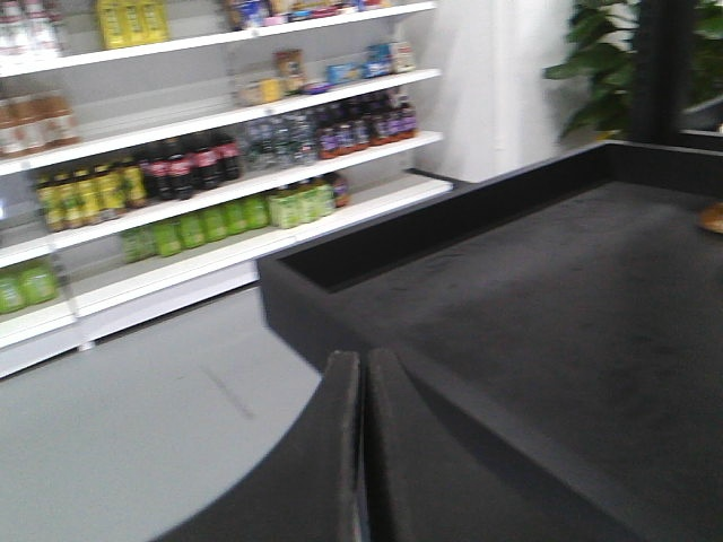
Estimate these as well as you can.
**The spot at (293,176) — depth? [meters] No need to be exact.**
The camera is 2.5m from the spot at (293,176).

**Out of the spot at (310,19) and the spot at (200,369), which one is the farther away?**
The spot at (310,19) is the more distant one.

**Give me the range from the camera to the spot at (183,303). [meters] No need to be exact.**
Somewhere near 2.3m.

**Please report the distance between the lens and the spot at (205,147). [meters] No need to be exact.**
Estimated at 2.4m.

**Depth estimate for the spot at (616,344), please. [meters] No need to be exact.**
0.6m, roughly.

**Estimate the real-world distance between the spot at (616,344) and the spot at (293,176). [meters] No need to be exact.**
They're about 2.0m apart.

